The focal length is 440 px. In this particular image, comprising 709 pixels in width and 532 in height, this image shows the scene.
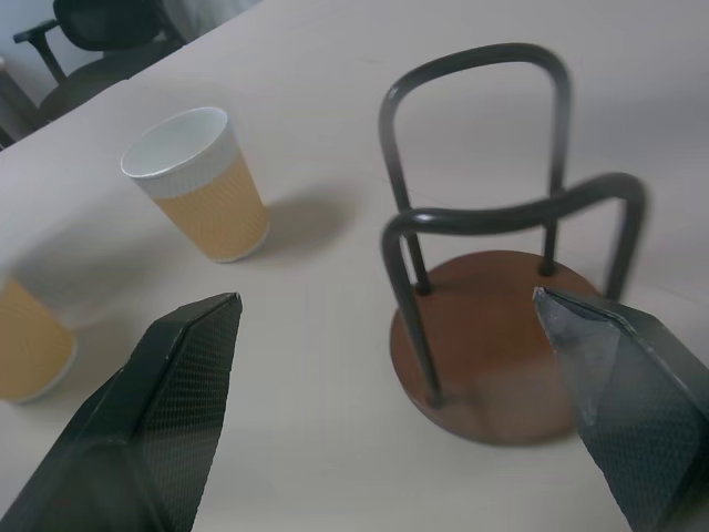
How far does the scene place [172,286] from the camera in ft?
1.039

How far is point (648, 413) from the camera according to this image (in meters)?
0.067

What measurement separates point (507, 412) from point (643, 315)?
4.76 inches

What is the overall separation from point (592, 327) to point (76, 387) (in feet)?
1.000

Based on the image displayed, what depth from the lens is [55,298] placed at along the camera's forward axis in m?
0.341

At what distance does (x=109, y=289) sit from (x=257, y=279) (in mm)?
125

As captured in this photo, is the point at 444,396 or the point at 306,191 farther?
the point at 306,191

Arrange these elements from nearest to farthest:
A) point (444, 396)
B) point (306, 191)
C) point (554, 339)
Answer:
point (554, 339)
point (444, 396)
point (306, 191)

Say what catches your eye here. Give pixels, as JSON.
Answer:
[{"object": "black chair", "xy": [105, 50]}]

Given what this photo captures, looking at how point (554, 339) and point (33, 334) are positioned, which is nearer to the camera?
point (554, 339)

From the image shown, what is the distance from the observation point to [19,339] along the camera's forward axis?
0.845 feet

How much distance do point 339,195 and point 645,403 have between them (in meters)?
0.284

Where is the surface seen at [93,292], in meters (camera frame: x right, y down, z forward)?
(-0.198, 0.021, 0.334)

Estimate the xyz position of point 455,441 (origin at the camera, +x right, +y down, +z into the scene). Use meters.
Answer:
(0.048, 0.079, 0.195)

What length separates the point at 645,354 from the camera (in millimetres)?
68

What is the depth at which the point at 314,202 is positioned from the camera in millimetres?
339

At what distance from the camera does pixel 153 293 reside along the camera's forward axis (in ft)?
1.040

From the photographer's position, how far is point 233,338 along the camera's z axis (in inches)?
3.80
